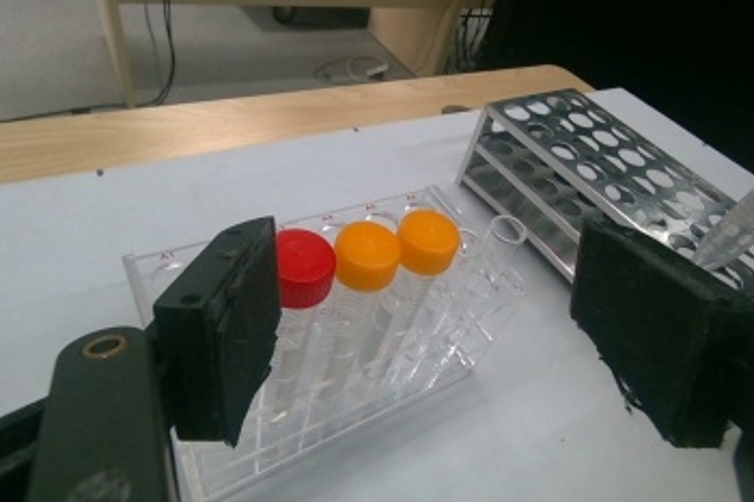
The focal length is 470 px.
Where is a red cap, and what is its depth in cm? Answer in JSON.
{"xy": [304, 248], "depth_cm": 12.9}
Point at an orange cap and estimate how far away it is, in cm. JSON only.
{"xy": [367, 253], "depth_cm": 14.1}
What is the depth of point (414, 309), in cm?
17.6
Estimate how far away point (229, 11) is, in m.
2.19
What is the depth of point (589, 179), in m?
0.29
